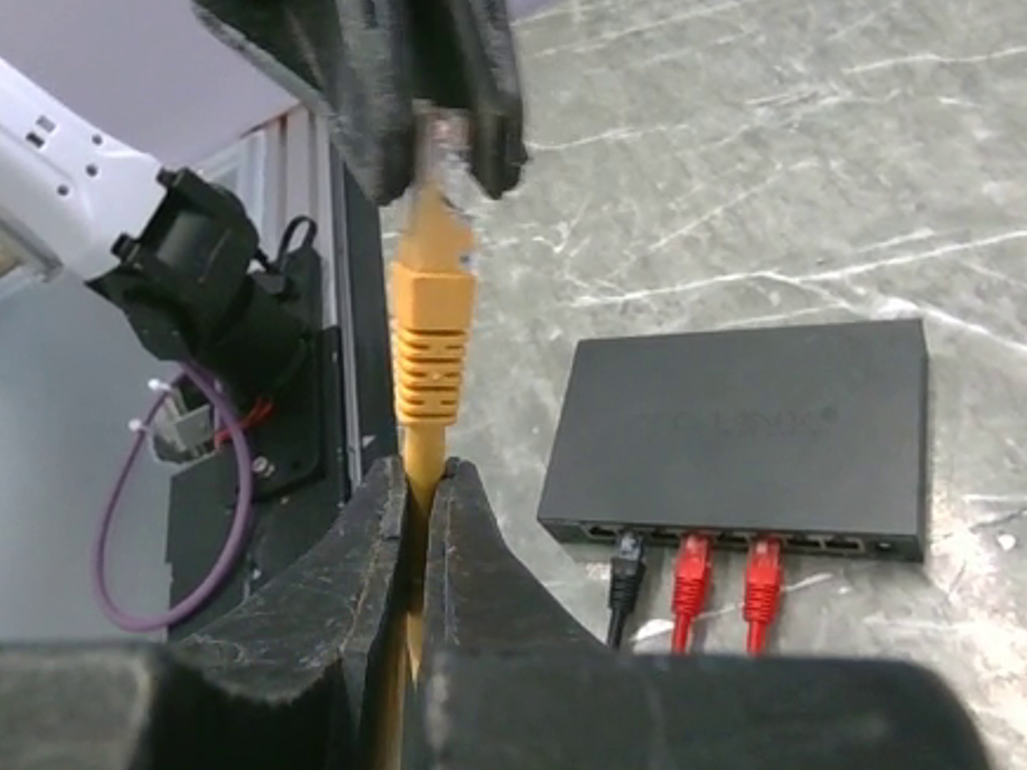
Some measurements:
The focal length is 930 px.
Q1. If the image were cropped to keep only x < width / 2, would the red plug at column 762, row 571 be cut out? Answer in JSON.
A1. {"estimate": "yes"}

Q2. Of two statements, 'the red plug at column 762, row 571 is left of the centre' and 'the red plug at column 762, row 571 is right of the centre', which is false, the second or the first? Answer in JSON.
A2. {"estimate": "the first"}

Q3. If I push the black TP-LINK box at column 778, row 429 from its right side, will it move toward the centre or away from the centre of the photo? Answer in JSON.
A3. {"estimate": "toward the centre"}

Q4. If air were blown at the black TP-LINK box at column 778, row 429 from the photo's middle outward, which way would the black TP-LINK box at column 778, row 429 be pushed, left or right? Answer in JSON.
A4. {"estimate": "right"}

